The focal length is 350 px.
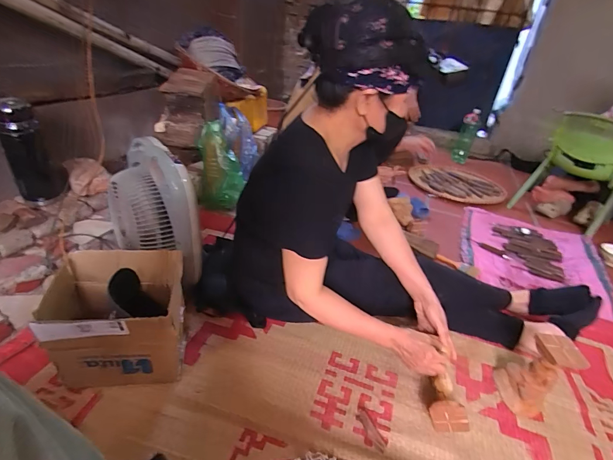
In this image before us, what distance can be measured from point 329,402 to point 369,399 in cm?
9.5

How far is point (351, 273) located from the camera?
3.097ft

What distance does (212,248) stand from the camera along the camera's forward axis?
1119 mm

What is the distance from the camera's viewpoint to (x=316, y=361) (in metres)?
0.861

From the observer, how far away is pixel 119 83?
1.377 m

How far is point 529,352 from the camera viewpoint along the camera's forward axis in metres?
0.953

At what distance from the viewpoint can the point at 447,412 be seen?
2.323 feet

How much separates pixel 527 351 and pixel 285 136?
85.8cm

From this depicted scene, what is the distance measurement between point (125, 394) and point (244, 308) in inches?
12.84

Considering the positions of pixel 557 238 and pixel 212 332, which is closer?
pixel 212 332

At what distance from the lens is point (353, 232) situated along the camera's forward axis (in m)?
1.377

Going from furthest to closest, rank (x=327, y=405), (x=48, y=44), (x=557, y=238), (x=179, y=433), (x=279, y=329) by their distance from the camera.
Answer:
(x=557, y=238), (x=48, y=44), (x=279, y=329), (x=327, y=405), (x=179, y=433)

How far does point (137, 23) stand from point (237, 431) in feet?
4.872

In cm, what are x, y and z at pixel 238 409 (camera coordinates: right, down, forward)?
(-14.4, 37.7, 73.1)

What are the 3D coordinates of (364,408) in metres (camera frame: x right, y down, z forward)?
(0.126, 0.393, 0.770)

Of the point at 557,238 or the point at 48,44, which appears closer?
the point at 48,44

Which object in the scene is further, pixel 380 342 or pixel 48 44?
pixel 48 44

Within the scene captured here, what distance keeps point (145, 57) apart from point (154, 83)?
0.349ft

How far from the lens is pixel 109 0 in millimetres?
1245

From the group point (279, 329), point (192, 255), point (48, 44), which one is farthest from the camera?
point (48, 44)

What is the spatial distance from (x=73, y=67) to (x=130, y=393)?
989 millimetres

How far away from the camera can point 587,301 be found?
36.62 inches

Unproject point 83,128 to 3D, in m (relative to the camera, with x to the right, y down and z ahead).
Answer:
(-0.734, -0.333, 1.138)
